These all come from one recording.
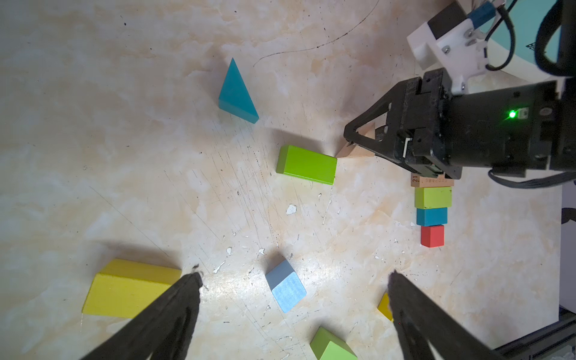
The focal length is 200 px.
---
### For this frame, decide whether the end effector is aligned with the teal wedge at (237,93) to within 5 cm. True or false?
False

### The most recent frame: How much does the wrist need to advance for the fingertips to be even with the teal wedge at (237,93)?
Roughly 13.7 cm

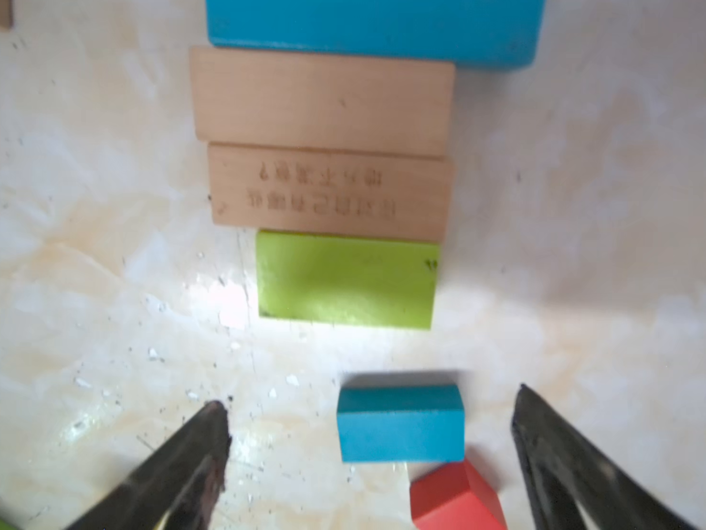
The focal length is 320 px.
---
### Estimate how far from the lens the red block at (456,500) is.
Roughly 13.6 cm

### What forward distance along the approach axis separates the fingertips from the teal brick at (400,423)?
Roughly 2.0 cm

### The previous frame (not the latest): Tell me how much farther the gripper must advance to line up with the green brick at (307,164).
Roughly 13.1 cm

